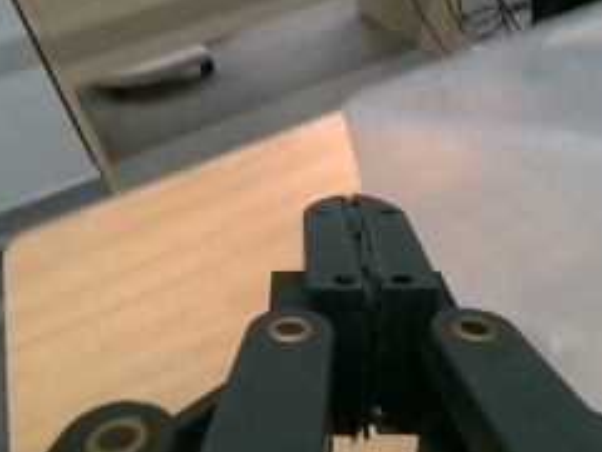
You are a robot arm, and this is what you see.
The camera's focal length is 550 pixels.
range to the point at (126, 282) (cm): 43.5
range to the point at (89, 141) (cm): 144.3
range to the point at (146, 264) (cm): 44.6
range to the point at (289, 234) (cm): 44.7
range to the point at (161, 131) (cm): 175.3
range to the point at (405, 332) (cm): 8.1
